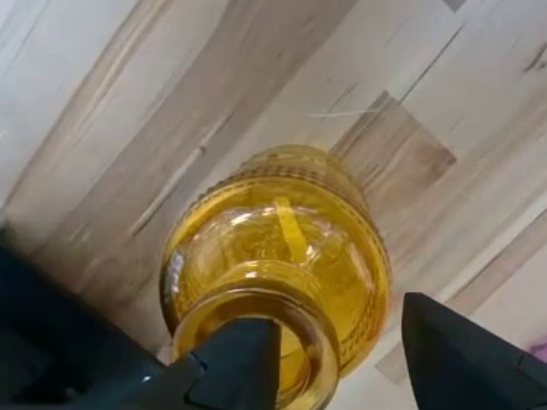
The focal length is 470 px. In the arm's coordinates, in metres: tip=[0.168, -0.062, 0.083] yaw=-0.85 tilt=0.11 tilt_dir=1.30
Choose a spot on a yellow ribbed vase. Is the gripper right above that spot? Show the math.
Yellow ribbed vase: at (290, 236)
Going straight down, the gripper lands at: (348, 301)
Error right in the image ≈ -0.015 m
Error up in the image ≈ 0.017 m
Image right, in the arm's axes = (cos(yaw), sin(yaw)) = (cos(-0.85), sin(-0.85)) = (0.660, -0.751)
Image up, in the arm's axes = (-sin(yaw), cos(yaw)) = (0.751, 0.660)
Move = error right · image right + error up · image up = -0.015 · (0.660, -0.751) + 0.017 · (0.751, 0.660) = (0.003, 0.022) m
Target = tip + move = (0.168, -0.062) + (0.003, 0.022) = (0.171, -0.040) m
Length of the move = √(0.003² + 0.022²) = 0.022 m
Lined up (within 0.02 m)? 0.022 ≥ 0.02, so no
